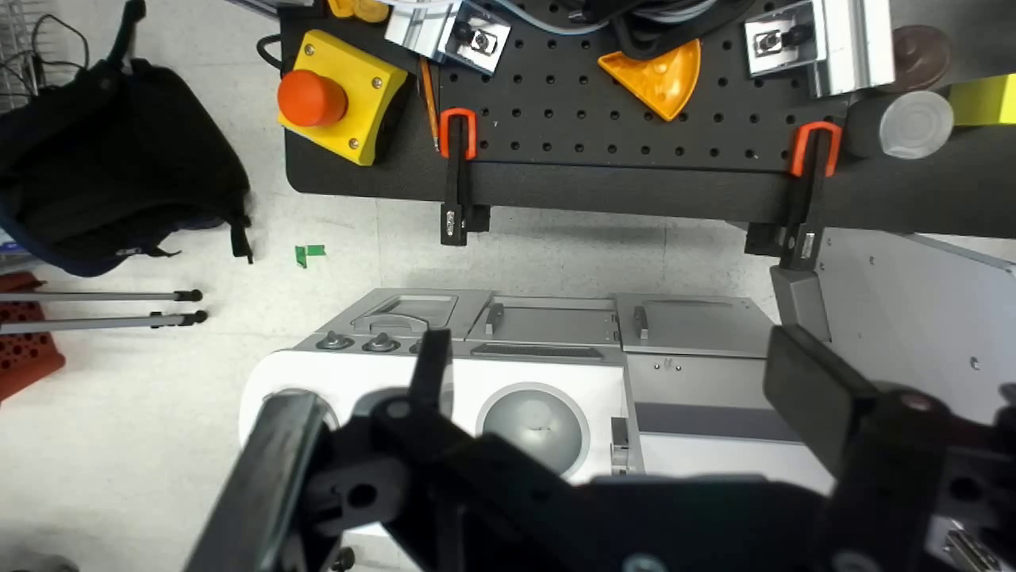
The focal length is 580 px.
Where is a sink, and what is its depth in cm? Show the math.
Location: (533, 432)
Edge pixels: (492, 395), (589, 448)
Apparent span = √((589 - 492)² + (448 - 395)²) = 111 px
True span ≈ 15.8 cm
Depth = focal length · true span / apparent span = 580 · 15.8 / 111 = 82.6 cm
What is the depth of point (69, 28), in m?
1.36
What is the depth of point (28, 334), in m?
1.56
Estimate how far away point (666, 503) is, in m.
0.09
